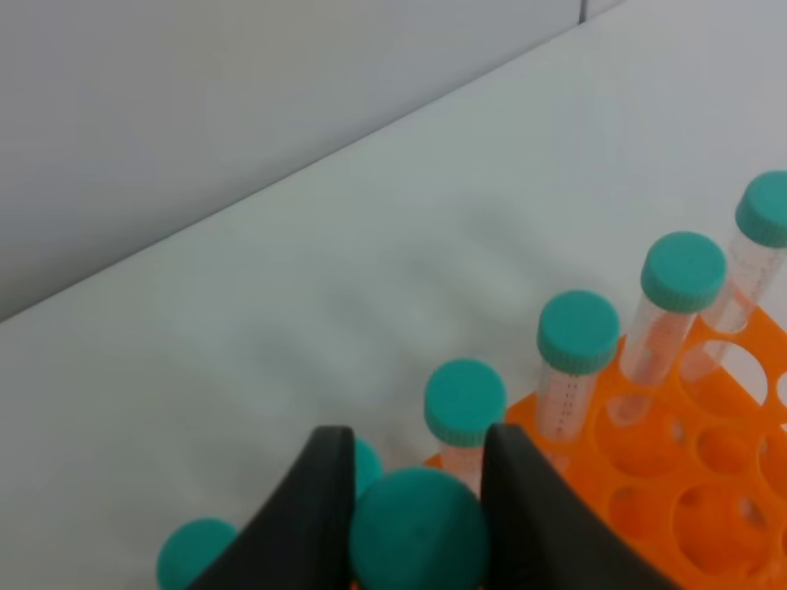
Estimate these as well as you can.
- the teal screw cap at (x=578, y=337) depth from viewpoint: 18.7 cm
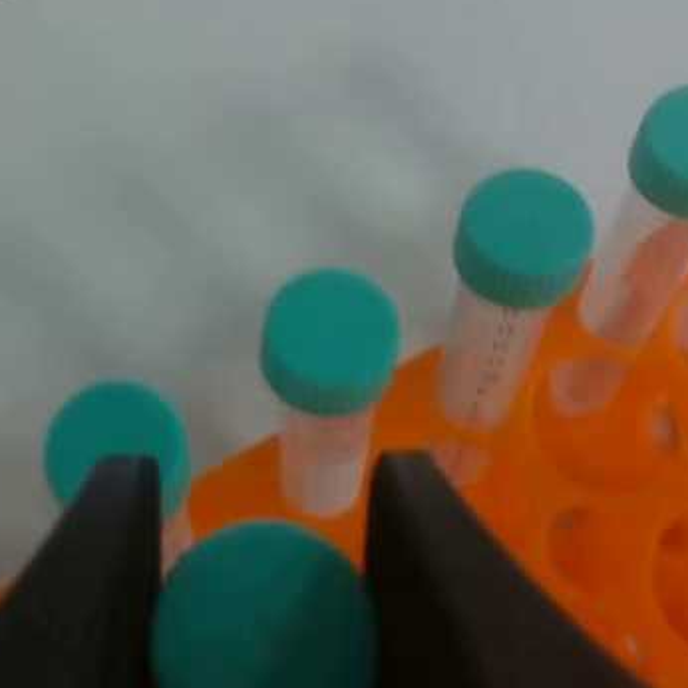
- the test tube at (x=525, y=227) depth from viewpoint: 18.4 cm
